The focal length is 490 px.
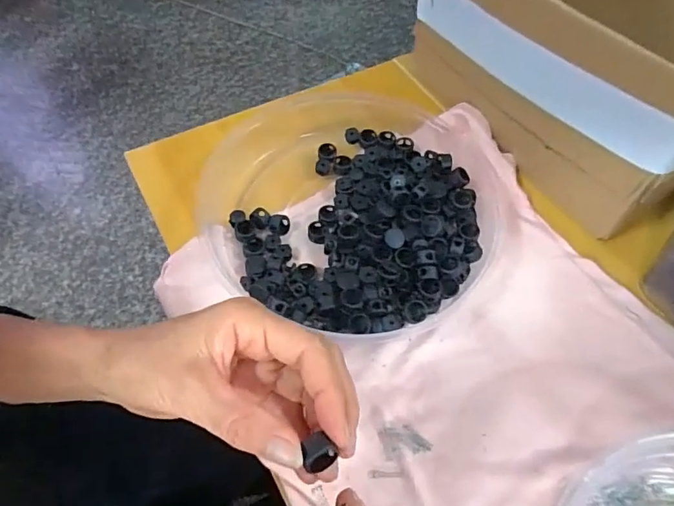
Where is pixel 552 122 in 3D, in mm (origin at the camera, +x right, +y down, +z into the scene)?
(174, -105, 394)

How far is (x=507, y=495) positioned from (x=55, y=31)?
1511 mm

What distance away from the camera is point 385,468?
0.312 m

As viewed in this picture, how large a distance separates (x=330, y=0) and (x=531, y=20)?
128.2cm

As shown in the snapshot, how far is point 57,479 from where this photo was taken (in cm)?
36.3

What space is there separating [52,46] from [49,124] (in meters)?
0.271

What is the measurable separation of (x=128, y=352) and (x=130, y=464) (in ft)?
0.624

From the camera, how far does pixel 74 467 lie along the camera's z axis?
36.9 centimetres

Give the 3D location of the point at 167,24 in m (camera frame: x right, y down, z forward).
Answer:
(-0.472, -0.638, 1.362)

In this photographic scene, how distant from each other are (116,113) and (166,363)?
117.7 centimetres

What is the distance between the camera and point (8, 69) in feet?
4.125

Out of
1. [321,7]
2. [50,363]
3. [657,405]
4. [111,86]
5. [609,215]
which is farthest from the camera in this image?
[321,7]

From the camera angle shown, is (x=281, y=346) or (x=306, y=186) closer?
(x=281, y=346)

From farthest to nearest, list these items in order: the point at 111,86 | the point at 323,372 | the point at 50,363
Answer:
the point at 111,86 > the point at 50,363 > the point at 323,372

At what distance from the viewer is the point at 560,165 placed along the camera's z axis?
1.350ft

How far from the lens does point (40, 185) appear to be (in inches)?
42.37

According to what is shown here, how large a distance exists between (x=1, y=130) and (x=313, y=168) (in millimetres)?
1046

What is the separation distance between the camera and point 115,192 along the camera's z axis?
42.29 inches

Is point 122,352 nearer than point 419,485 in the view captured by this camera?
Yes

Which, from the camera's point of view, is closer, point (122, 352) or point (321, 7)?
point (122, 352)

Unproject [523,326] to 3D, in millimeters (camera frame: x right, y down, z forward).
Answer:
(141, 55, 368)

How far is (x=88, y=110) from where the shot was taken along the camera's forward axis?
3.958 ft

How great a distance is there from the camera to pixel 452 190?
0.411 m
